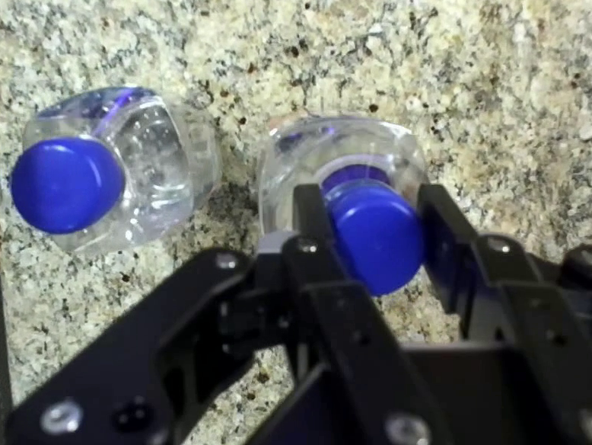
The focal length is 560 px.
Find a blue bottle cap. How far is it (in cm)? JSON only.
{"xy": [380, 242], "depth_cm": 15.5}
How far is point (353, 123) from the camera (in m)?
0.203
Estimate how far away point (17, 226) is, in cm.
35.4
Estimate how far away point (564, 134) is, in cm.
34.7
